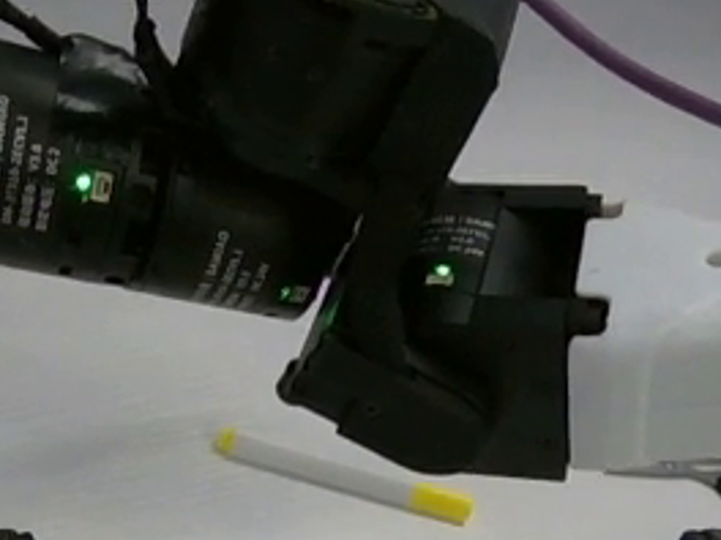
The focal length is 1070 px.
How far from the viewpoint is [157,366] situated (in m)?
0.501

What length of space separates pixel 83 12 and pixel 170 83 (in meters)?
0.435

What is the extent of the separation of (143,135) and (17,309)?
0.861ft

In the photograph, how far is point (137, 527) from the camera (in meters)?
0.441

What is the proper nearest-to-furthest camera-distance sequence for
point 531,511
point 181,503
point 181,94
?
point 181,94
point 181,503
point 531,511

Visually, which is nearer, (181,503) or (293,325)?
(181,503)

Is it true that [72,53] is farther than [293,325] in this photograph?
No

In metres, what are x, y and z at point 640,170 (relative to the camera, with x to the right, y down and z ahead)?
(0.187, -0.065, 0.727)

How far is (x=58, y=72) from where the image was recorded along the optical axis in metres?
0.266

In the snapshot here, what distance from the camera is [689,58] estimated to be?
0.848 metres

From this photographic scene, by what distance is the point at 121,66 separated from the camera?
10.84 inches

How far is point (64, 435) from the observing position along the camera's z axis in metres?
0.462

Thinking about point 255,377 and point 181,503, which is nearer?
point 181,503

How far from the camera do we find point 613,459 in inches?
11.04

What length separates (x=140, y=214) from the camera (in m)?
0.269

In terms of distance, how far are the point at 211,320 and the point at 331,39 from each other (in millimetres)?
316

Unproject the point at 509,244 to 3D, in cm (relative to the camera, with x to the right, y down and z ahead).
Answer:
(4.0, -0.6, 29.2)

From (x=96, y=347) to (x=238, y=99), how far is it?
0.916ft

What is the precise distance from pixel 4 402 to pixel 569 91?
460mm

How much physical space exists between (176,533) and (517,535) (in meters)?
0.161

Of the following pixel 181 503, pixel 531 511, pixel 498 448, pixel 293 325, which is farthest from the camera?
pixel 293 325

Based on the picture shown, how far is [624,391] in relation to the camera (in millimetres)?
267

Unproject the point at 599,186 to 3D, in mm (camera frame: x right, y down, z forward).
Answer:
(154, -52, 701)
